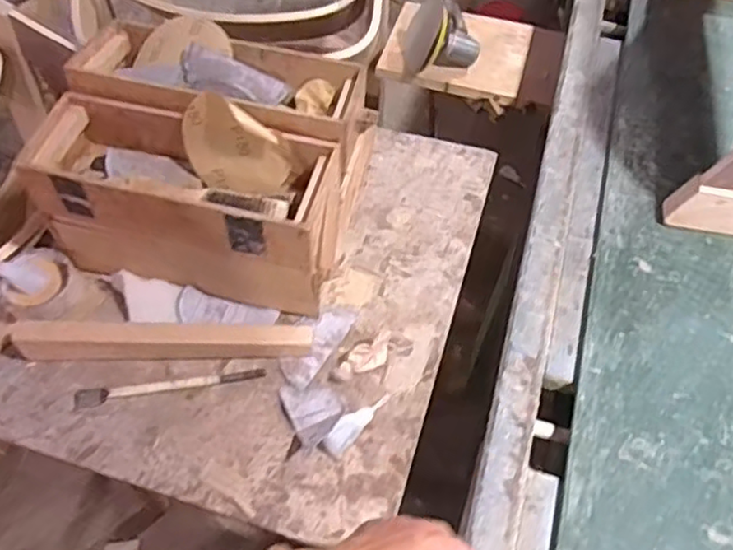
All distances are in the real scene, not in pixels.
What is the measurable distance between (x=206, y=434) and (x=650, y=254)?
1.803ft

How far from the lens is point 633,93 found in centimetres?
94.3

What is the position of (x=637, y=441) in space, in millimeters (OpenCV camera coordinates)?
(271, 167, 659)

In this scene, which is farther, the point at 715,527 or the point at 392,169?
the point at 392,169

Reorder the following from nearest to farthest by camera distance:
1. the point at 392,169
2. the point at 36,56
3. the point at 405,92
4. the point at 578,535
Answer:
the point at 578,535 < the point at 392,169 < the point at 36,56 < the point at 405,92

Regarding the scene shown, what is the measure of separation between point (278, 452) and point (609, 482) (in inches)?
12.99

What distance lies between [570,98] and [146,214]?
60.9 cm

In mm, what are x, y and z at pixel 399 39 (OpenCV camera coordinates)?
(56, -408, 1164)

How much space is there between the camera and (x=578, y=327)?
0.74 metres

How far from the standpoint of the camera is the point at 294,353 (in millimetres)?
722

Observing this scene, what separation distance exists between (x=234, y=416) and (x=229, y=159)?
0.911 ft

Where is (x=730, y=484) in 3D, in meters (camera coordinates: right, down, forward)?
(0.351, 0.203, 0.636)

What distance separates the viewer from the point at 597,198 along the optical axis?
840 millimetres

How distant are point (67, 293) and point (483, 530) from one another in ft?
1.71

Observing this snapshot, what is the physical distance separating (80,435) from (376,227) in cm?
42.6

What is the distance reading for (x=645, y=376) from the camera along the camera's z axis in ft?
2.29

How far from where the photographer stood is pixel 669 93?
941 mm

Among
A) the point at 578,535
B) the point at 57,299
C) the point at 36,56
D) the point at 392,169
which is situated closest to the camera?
the point at 578,535

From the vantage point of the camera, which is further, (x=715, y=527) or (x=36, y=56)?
(x=36, y=56)

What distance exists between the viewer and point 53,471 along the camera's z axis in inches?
49.48

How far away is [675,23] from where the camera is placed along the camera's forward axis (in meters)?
1.02

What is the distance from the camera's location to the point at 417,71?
1.12 m

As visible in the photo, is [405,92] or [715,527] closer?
[715,527]
